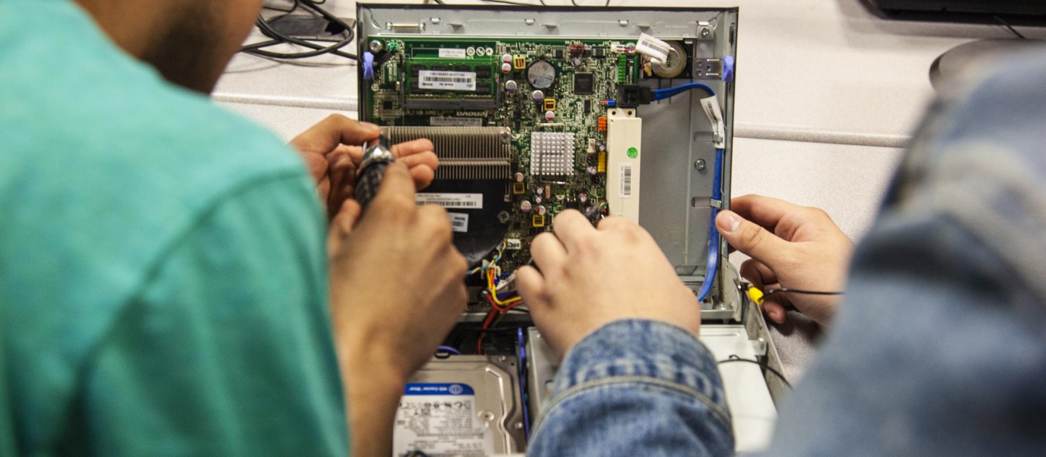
The distance of point (1030,377) from the computer motherboard at pixel (504,129) is about 19.1 inches.
From where the picture was taken, point (101,388) is about 12.7 inches away.
Measured from the camera, the computer motherboard is 27.9 inches away.
Measured from the camera, the closer of point (88,213) and point (1030,377) is point (1030,377).
From the lens, point (495,153) is about 27.8 inches away.
